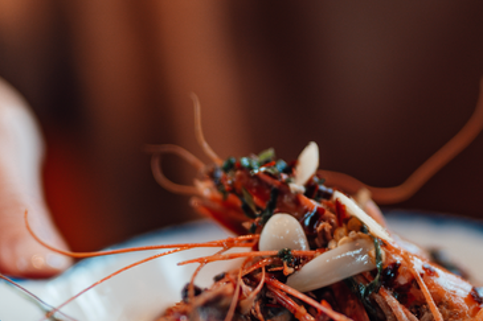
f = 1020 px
Please report the distance between the lens and the sliced garlic at (x=335, y=264). (in millimeters) Reply in plain English. -> About 244 mm from the camera.
how long is the sliced garlic at (x=335, y=264) actually, not in the image
(in millimeters) Reply in plain English. -> About 23 mm, I think.
Before I do anything, I need to know how wide the sliced garlic at (x=335, y=264) is. (in millimeters) Reply in plain English. -> The sliced garlic at (x=335, y=264): about 8 mm.
